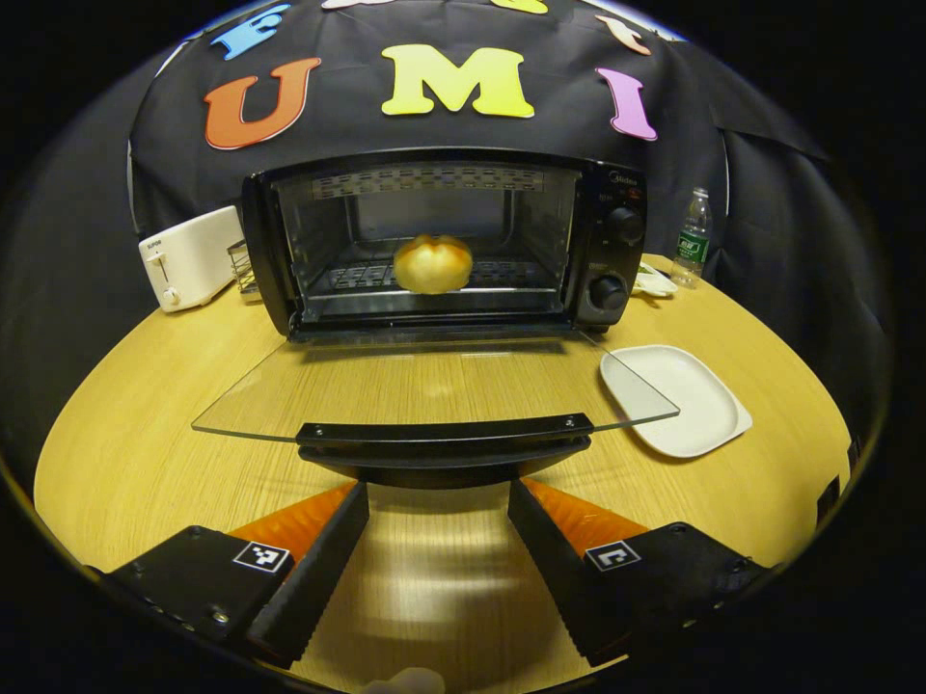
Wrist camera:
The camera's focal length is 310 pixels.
Which horizontal direction in the image must a gripper holding the bottle located at (693,256) go to deliver it to the round bun, left or right?
left

Hit the white toaster from its right side, as seen in the image: would it move toward the picture's middle?
no

Suppose a detector swapped the horizontal pixel positions of the white toaster and the bottle located at (693,256), with x growing rightward. Would the x-value it gives the bottle located at (693,256) be too large or too small?
too small

With col = int(2 * x / width), which index would the small white plate located at (680,441) get, column 1 or column 0?
column 1

